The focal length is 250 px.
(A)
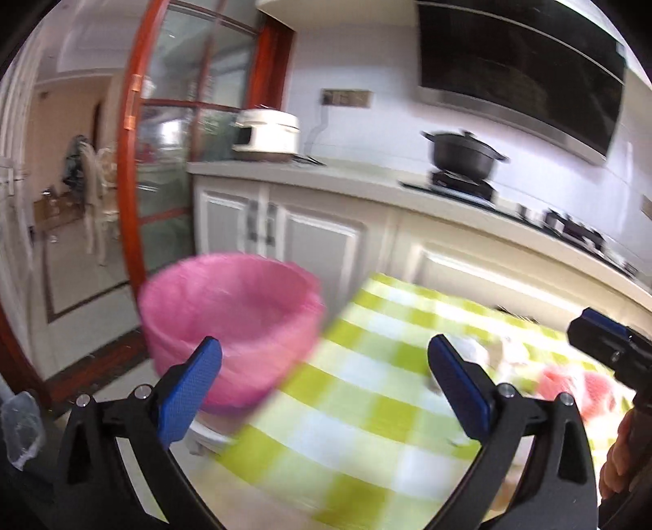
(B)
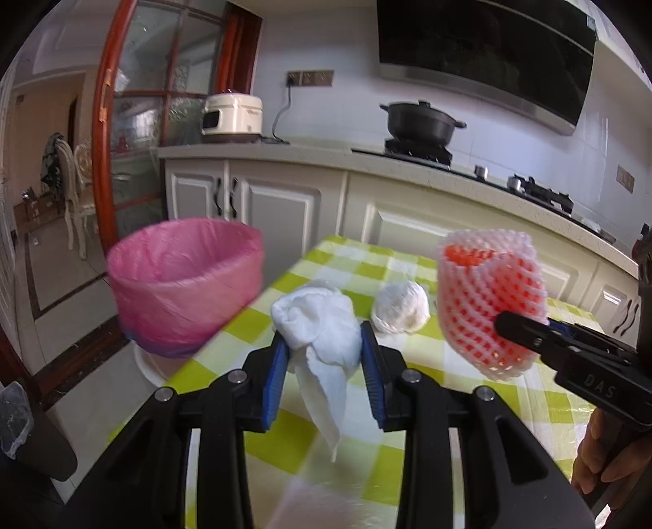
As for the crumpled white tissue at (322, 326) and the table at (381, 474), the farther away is the table.
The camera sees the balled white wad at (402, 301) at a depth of 28.4 centimetres.
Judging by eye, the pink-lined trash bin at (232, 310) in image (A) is 43.1 centimetres from the camera.
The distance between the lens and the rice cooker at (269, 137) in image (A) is 87.8 centimetres.
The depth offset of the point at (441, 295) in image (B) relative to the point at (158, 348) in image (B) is -9.3 centimetres.
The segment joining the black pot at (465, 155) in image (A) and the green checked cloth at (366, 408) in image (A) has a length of 67.9 centimetres.
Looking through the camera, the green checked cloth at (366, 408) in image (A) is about 25.2 centimetres away.
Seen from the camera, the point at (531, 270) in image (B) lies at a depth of 12.4 centimetres.
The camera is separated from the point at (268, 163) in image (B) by 63.2 centimetres.
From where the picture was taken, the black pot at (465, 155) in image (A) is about 58.3 centimetres away.
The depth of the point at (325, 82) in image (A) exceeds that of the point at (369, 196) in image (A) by 47.0 centimetres.
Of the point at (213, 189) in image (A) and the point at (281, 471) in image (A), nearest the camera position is the point at (281, 471) in image (A).
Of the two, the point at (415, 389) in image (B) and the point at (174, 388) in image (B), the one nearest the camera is the point at (415, 389) in image (B).
